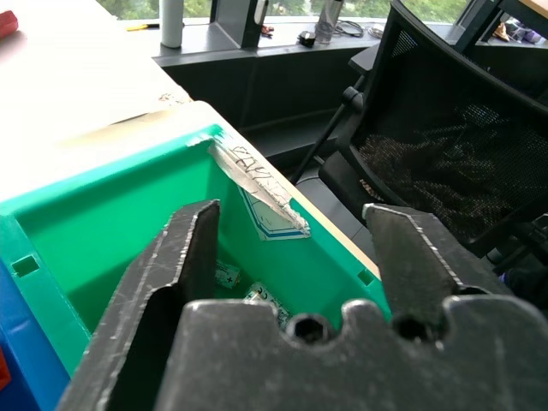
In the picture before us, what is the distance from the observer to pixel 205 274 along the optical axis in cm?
7.6

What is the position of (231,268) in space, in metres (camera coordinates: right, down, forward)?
(-0.029, 0.048, 0.253)

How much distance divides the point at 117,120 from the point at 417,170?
0.67m

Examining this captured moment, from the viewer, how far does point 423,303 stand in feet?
0.22

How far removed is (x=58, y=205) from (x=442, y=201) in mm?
784

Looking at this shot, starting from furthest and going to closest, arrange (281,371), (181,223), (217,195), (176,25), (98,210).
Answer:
(176,25), (217,195), (98,210), (181,223), (281,371)

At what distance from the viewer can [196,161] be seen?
21.1cm

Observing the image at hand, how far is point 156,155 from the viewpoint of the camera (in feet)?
0.61

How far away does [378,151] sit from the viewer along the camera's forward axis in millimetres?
840

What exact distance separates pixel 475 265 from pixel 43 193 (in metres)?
0.17

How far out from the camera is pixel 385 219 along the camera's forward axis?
0.296 feet

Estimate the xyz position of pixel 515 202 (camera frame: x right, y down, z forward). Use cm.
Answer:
(49.0, -0.4, 67.1)

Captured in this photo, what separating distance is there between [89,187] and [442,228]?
0.518 ft

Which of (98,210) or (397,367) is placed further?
(98,210)

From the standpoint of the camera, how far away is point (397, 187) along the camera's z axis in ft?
2.72

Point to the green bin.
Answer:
(111, 223)

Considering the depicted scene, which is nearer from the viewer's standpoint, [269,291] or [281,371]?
[281,371]

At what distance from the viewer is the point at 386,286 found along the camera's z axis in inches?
3.32
